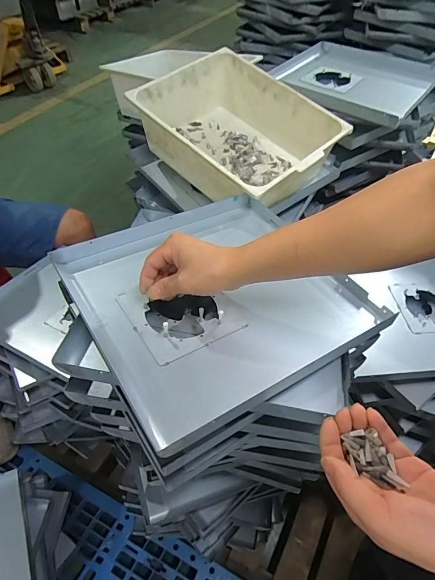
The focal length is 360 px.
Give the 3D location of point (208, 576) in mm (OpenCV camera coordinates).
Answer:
(-19, 688, 805)

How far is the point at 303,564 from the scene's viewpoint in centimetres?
85.7

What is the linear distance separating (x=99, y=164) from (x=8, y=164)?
451mm

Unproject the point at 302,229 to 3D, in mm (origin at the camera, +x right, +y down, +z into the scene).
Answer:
(90, -61, 391)

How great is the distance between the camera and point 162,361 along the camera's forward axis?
416 millimetres

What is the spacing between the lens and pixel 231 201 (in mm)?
636

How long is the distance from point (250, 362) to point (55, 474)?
83.5 cm

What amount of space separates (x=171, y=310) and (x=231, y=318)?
0.090 meters

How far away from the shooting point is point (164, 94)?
788mm

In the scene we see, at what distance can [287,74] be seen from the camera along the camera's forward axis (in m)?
0.966

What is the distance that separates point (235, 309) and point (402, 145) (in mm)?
719

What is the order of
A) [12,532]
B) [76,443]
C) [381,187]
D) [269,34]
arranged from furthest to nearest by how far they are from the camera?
1. [269,34]
2. [76,443]
3. [12,532]
4. [381,187]

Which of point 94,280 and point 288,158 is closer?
point 94,280

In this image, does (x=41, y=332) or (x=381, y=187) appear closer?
(x=381, y=187)

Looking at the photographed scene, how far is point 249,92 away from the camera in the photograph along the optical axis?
0.841m

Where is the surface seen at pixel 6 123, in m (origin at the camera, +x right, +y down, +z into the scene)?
(-1.259, -0.973, 2.297)

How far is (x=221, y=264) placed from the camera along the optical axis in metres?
0.415

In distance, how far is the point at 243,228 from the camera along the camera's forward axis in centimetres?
61.6

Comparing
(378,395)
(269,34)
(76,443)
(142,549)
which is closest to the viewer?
(378,395)

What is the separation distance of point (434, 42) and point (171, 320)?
50.85 inches

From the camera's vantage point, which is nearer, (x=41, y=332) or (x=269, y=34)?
(x=41, y=332)

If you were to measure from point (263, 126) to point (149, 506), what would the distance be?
2.709ft

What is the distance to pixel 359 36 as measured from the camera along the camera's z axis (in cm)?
131.5
